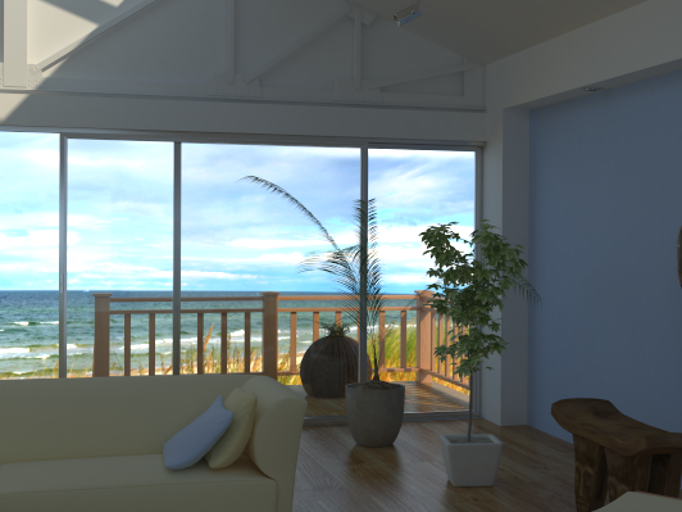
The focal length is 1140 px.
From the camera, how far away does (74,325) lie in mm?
7550

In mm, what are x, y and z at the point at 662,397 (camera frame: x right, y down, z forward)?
(1739, 765, 6061)

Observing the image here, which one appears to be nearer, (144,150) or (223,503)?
(223,503)

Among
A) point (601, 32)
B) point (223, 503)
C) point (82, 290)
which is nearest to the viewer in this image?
point (223, 503)

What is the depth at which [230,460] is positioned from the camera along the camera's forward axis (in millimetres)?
4683

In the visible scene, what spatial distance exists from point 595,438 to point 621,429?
0.12 meters

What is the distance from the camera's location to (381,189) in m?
8.06

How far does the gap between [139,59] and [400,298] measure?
243cm

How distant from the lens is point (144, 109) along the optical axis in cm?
755

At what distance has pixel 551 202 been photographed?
749 centimetres

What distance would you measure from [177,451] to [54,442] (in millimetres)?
694

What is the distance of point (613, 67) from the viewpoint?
6188 mm

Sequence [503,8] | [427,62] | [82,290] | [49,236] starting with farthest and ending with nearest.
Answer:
1. [49,236]
2. [427,62]
3. [82,290]
4. [503,8]

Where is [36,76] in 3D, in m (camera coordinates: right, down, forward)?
(-1.95, -1.15, 7.44)

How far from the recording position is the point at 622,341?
6.51 m

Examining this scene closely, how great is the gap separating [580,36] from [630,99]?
19.8 inches

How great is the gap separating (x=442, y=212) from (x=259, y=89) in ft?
5.17

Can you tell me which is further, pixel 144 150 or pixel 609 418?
pixel 144 150

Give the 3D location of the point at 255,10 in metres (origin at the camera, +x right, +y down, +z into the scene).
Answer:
(-0.58, -1.67, 7.81)

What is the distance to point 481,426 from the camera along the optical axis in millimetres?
7832

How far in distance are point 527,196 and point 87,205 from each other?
2.97 m

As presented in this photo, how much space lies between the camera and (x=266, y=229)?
7.83 m
